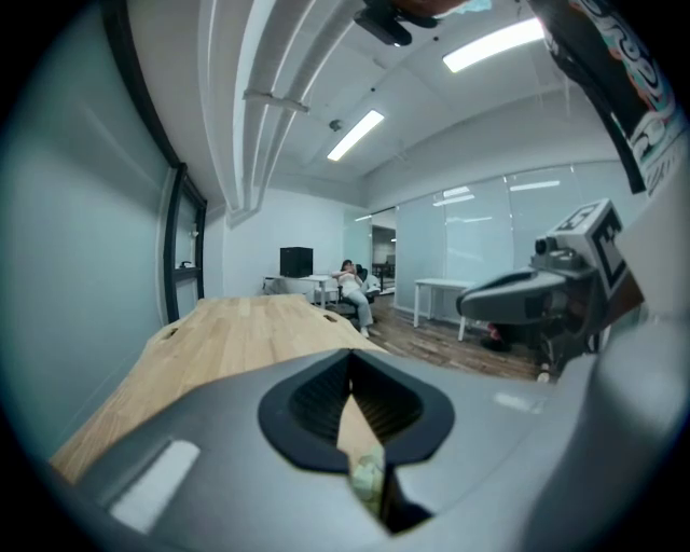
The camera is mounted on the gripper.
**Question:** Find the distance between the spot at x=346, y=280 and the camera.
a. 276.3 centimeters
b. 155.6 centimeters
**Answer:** a. 276.3 centimeters

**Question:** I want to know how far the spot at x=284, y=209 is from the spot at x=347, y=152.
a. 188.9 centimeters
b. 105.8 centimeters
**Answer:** a. 188.9 centimeters

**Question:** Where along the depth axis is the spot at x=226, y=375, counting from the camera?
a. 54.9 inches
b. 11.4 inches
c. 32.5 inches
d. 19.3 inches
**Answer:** b. 11.4 inches

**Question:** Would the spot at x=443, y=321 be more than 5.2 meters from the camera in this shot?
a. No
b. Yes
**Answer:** a. No

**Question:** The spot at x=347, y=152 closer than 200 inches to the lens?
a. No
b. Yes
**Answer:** b. Yes

